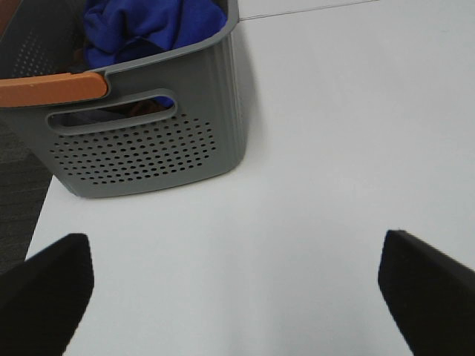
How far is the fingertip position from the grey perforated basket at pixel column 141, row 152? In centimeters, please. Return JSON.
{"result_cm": 28.7}

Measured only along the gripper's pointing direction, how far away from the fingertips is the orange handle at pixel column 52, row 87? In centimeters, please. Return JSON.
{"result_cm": 20.3}

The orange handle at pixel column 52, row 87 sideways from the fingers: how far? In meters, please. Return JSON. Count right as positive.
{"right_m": -0.147}

